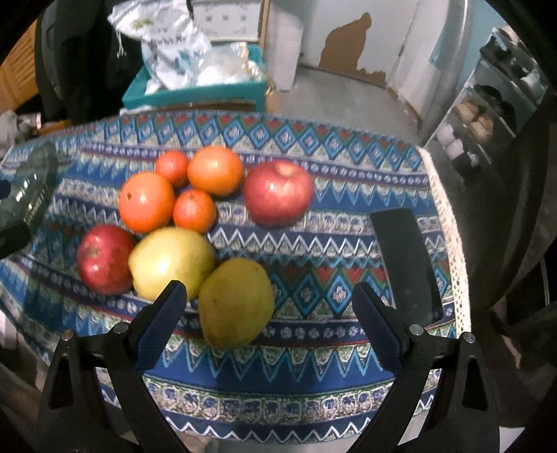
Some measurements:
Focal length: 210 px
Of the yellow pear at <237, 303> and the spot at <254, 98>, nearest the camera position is the yellow pear at <237, 303>.
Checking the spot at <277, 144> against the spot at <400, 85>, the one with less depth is the spot at <277, 144>.
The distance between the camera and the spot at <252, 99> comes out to 434 millimeters.
